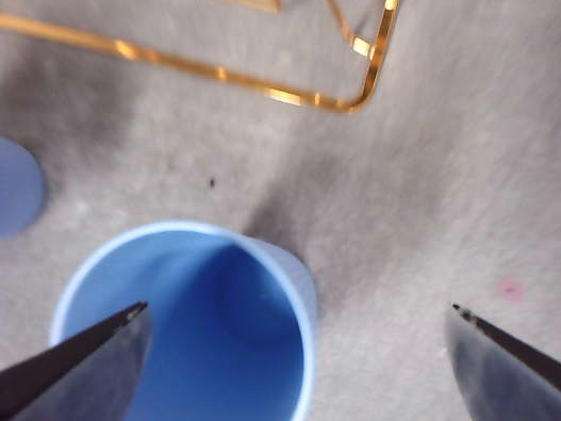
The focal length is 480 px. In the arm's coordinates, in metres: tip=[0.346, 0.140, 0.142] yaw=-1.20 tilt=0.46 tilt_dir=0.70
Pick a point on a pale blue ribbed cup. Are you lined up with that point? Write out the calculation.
Pale blue ribbed cup: at (1, 180)
Spot straight below the gripper: (344, 295)
Offset right in the image ≈ -0.164 m
Offset up in the image ≈ 0.054 m
Image right, in the arm's axes = (cos(yaw), sin(yaw)) = (cos(-1.20), sin(-1.20)) = (0.362, -0.932)
Image up, in the arm's axes = (-sin(yaw), cos(yaw)) = (0.932, 0.362)
Move = offset right × image right + offset up × image up = -0.164 × (0.362, -0.932) + 0.054 × (0.932, 0.362) = (-0.009, 0.172) m
Target = tip + move = (0.346, 0.140) + (-0.009, 0.172) = (0.337, 0.312) m
Distance to move = √((-0.009)² + 0.172²) = 0.172 m
Lined up (within 0.02 m)? 0.172 ≥ 0.02, so no
